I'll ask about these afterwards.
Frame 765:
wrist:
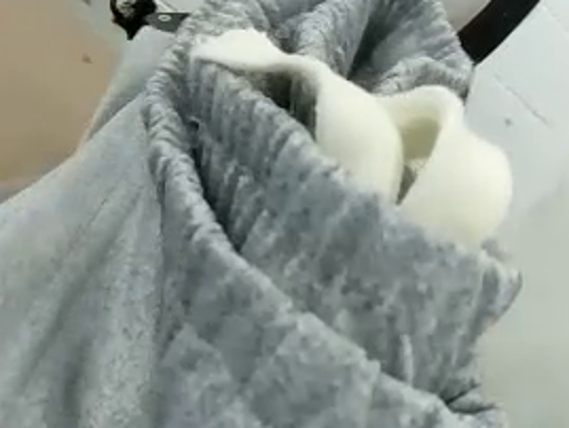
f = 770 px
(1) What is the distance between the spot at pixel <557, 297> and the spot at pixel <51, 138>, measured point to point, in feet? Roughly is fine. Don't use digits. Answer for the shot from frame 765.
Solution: five feet
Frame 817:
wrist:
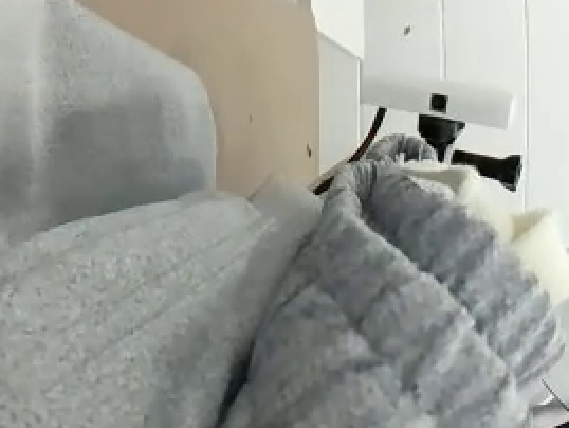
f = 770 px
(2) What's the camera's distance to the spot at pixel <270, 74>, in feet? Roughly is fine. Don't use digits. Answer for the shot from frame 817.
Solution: two feet
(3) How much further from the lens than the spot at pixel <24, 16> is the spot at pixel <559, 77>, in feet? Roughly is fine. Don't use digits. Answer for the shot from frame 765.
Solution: three feet
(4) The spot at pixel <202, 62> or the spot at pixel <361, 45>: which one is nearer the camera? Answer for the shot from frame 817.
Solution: the spot at pixel <202, 62>
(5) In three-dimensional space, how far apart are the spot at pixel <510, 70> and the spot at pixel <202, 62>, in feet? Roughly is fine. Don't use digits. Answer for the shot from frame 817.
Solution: five feet
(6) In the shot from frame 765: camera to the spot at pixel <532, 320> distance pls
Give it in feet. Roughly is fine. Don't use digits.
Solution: six feet
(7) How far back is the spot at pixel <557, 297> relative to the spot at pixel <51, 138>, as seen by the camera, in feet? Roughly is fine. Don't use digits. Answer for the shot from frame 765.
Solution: four feet
